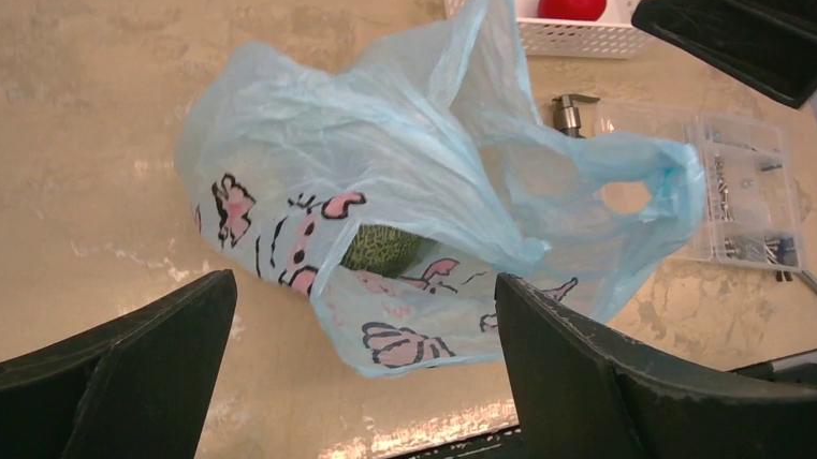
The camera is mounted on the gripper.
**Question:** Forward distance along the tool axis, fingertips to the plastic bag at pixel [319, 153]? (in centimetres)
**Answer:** roughly 10.0 cm

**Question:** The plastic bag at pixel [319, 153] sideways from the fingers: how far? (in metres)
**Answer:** left by 0.028 m

